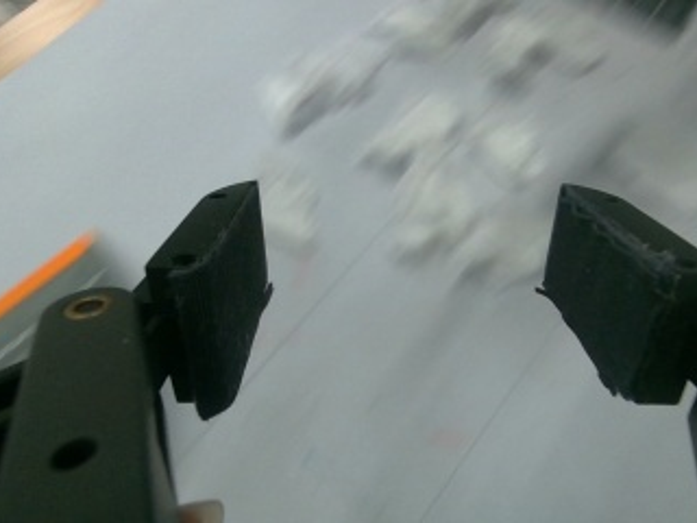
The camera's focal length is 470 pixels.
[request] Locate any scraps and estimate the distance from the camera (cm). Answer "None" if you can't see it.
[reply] x=441, y=184, 23.1 cm
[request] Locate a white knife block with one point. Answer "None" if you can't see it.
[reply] None
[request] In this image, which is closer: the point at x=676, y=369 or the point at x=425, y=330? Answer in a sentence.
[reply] Checking the point at x=676, y=369 against the point at x=425, y=330, the one with less depth is the point at x=676, y=369.
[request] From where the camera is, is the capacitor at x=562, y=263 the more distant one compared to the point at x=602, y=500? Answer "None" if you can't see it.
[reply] None
